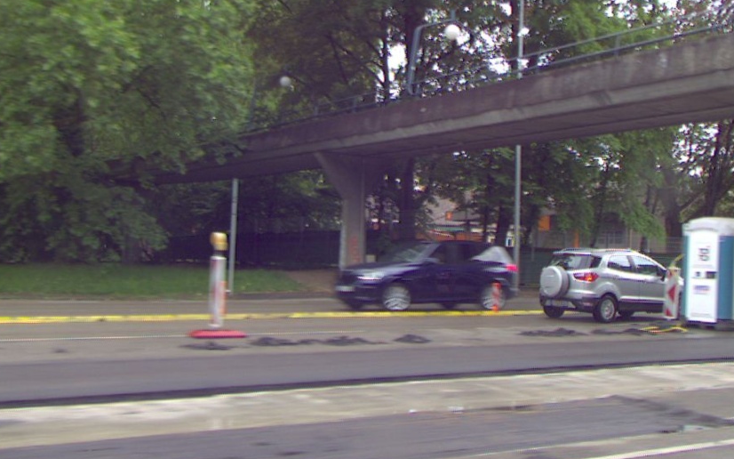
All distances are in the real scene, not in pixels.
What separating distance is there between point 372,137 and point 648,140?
11.9 meters

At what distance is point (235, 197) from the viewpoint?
161 feet

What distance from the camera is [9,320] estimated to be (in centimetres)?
1448

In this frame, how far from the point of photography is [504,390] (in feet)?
31.7

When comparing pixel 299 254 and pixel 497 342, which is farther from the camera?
pixel 299 254

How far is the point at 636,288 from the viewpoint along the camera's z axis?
20.4m

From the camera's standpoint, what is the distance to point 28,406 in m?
7.88

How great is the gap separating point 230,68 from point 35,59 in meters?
5.41

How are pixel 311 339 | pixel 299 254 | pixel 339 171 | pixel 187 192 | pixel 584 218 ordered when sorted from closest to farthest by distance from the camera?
pixel 311 339 < pixel 339 171 < pixel 584 218 < pixel 299 254 < pixel 187 192

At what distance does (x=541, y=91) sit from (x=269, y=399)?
15.0 meters

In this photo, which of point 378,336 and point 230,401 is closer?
point 230,401

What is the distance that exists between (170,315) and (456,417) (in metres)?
9.67

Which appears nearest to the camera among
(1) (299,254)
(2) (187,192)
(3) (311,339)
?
(3) (311,339)

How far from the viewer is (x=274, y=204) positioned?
4515 cm

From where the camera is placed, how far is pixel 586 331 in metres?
15.8

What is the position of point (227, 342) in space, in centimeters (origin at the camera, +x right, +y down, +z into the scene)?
(-201, 155, 1248)

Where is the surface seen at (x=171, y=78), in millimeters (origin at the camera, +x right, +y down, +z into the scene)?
(-7220, -5312, 31992)

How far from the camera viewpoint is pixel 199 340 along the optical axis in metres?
12.1

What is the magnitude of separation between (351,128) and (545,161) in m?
8.17

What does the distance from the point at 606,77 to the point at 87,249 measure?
913 inches

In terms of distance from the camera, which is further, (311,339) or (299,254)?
(299,254)

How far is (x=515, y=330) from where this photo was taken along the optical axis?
1578 centimetres

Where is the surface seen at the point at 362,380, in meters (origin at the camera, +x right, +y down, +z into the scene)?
(-0.06, 1.67, 10.07)
